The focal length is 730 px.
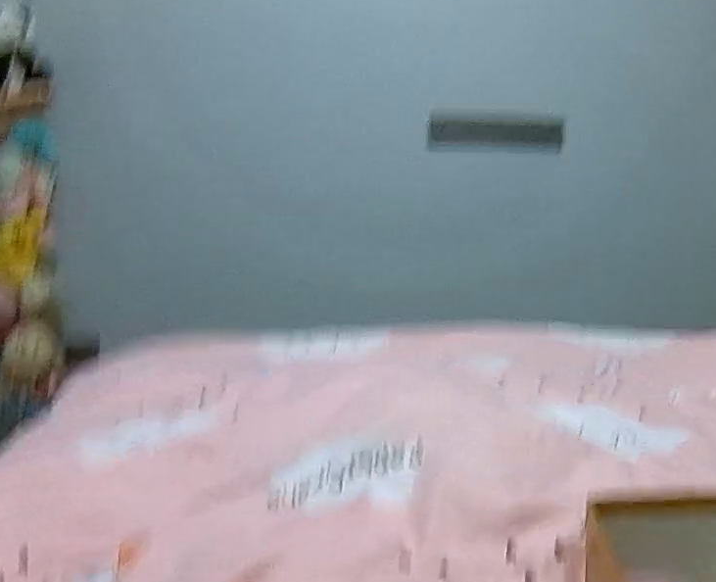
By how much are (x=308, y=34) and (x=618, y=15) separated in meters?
0.983

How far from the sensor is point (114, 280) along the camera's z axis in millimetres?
2249

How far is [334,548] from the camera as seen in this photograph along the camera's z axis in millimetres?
609

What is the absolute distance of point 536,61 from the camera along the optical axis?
7.205 ft

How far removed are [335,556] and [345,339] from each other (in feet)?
2.947

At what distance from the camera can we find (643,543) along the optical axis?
436 mm

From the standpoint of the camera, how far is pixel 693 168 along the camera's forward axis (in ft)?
7.267

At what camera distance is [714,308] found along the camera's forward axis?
225.6cm

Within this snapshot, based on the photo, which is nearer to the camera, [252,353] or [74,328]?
[252,353]

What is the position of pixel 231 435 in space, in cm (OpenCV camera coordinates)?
(-14.6, 16.1, 81.7)

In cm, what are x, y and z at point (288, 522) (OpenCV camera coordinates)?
(-6.8, 21.4, 66.1)

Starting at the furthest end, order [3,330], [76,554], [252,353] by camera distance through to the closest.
1. [3,330]
2. [252,353]
3. [76,554]

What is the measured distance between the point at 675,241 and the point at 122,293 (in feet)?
5.839

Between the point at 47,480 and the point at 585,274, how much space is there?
1.871 metres

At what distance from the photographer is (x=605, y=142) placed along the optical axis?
221.8cm

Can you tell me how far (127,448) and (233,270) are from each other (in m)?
1.461

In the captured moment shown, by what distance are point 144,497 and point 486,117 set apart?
179.0 centimetres

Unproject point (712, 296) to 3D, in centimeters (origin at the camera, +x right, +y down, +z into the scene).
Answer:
(117.5, -1.5, 225.2)

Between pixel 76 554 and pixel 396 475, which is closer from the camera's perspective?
pixel 76 554

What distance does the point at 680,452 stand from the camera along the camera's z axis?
80.0 centimetres

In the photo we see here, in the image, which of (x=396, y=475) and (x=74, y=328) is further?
(x=74, y=328)

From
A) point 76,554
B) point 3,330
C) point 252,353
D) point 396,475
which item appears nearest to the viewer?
point 76,554

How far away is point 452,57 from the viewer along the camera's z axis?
2199 millimetres
